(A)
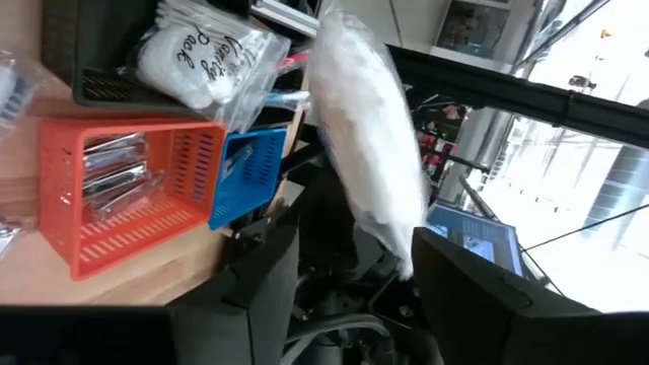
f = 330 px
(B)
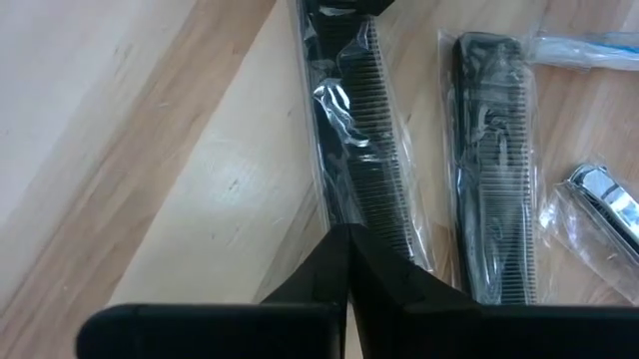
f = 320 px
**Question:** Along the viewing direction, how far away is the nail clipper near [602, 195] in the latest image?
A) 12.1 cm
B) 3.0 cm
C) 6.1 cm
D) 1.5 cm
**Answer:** A

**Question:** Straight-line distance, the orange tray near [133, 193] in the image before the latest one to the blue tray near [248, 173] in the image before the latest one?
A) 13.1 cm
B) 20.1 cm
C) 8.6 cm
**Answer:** B

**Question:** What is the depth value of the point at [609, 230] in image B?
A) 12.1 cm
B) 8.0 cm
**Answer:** A

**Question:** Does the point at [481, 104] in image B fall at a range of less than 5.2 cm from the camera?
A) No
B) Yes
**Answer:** A

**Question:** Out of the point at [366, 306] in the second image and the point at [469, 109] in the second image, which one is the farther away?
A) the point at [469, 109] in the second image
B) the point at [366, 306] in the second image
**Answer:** A

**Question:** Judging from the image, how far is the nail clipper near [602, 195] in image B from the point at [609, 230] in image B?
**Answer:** 1.3 cm

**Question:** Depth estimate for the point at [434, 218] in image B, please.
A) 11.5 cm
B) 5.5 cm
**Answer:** A

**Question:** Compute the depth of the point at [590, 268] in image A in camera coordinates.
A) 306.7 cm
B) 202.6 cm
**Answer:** A

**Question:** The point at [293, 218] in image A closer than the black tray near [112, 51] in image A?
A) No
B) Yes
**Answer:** B

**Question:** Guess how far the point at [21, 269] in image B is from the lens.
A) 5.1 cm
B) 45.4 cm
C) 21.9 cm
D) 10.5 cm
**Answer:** D

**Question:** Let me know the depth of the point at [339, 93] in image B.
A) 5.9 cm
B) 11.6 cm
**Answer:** B

